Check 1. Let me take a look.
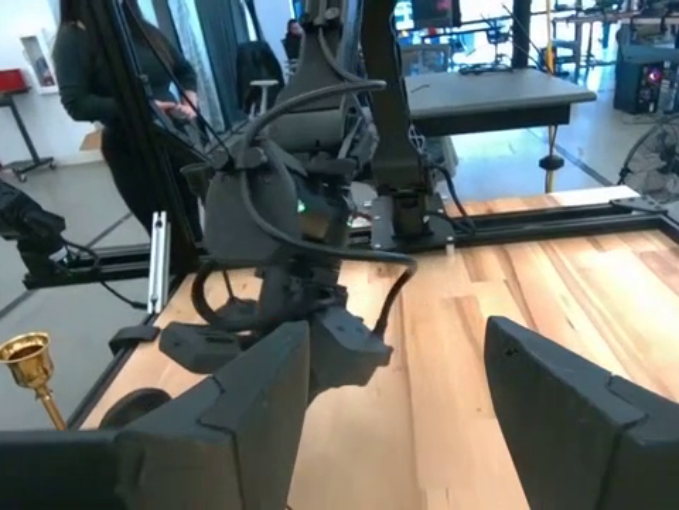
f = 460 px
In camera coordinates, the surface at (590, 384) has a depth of 0.070m.
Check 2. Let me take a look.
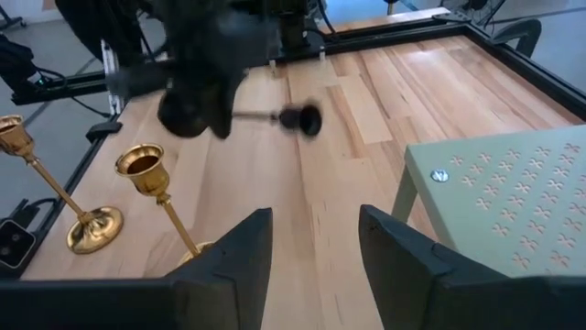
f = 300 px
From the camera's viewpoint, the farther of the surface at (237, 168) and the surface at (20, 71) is the surface at (20, 71).
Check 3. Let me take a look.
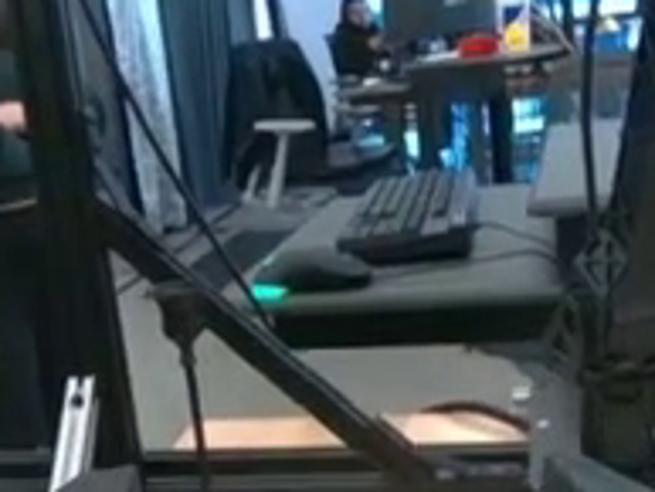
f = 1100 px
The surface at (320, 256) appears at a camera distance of 1.119m.
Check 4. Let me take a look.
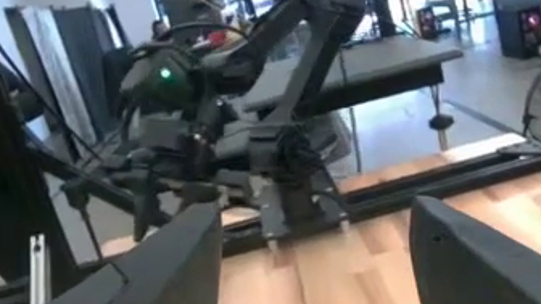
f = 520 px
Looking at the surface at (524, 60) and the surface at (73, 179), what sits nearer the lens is the surface at (73, 179).
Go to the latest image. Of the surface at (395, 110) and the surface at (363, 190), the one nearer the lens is the surface at (363, 190).
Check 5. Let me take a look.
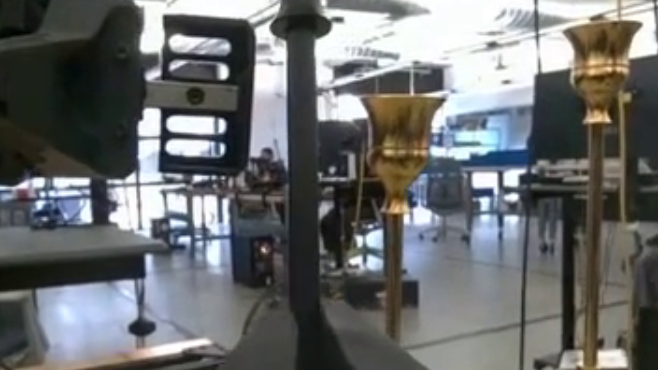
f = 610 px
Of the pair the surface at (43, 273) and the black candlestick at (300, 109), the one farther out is the surface at (43, 273).
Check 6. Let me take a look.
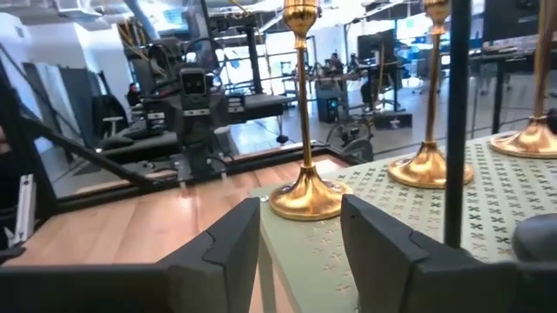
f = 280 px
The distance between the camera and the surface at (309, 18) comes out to 0.202m.
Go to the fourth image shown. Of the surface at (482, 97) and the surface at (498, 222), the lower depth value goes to the surface at (498, 222).
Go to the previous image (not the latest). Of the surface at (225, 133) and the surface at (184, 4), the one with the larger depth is the surface at (184, 4).
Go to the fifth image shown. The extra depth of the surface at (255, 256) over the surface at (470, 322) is 1.086m.
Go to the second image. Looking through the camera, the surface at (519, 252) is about 0.129m away.
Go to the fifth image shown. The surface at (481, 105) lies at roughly 5.549m from the camera.
